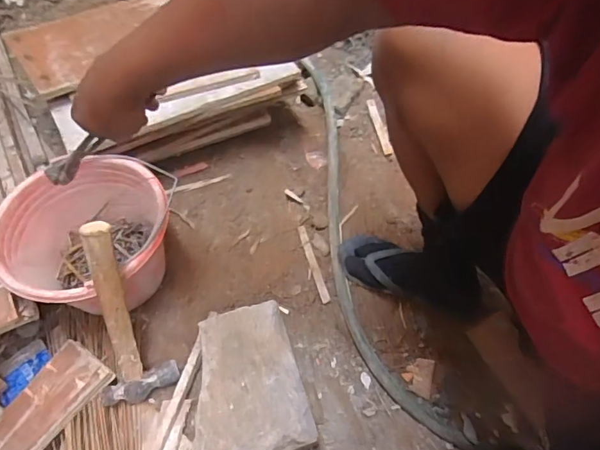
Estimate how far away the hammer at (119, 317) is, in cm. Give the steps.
Edges: (107, 223), (133, 404)
Actual size across the view ≈ 25.2 cm
Apparent size = √((133 − 107)² + (404 − 223)²) = 183 px
Focal length ≈ 460 px
Depth = focal length × actual size / apparent size = 460 × 25.2 / 183 = 63.3 cm
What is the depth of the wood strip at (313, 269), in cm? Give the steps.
Edges: (299, 225), (326, 304)
Actual size across the view ≈ 15.4 cm
Apparent size = √((326 − 299)² + (304 − 225)²) = 83 px
Depth = focal length × actual size / apparent size = 460 × 15.4 / 83 = 85.3 cm
